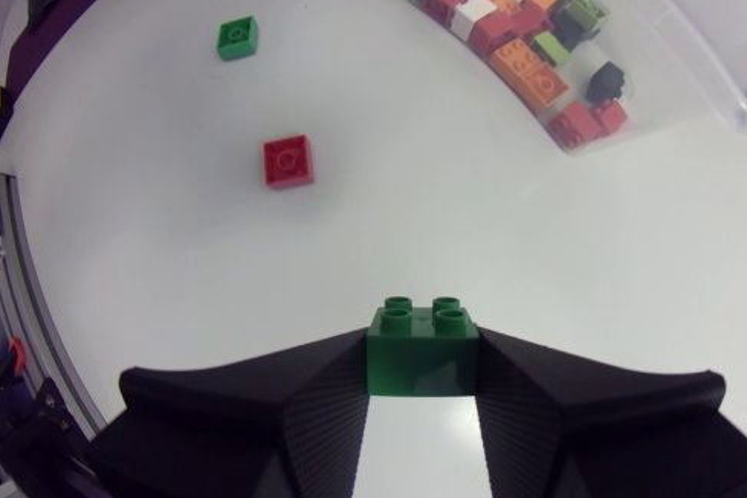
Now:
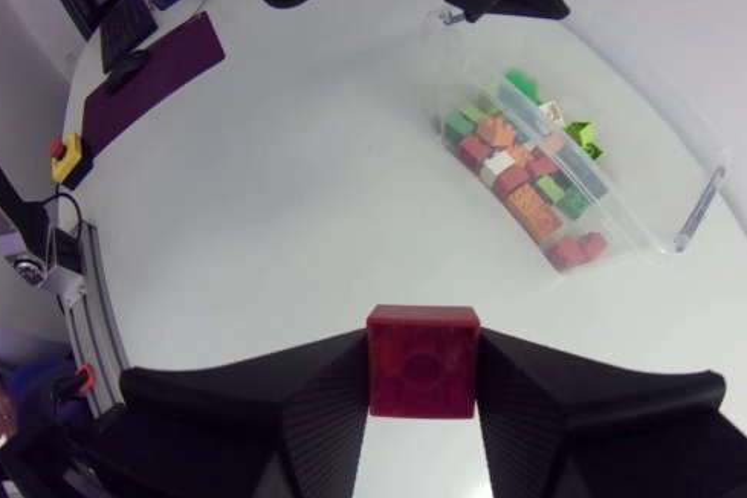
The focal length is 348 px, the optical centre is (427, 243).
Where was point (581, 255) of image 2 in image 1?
[595, 128]
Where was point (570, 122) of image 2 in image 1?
out of view
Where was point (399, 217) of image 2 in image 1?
[345, 85]
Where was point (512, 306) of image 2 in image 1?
[507, 195]
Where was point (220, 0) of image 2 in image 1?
out of view
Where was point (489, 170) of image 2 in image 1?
[464, 17]
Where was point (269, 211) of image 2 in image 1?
[181, 104]
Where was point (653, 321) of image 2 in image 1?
[676, 223]
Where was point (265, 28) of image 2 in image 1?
out of view
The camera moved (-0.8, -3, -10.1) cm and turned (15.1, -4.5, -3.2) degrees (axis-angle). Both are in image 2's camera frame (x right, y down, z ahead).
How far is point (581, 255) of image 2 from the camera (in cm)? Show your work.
In image 1: (595, 128)
Lens distortion: too large to triangulate
Estimated depth ≈ 31.0 cm
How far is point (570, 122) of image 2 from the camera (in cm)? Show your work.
In image 1: out of view, so can't triangulate
Estimated depth ≈ 38.5 cm
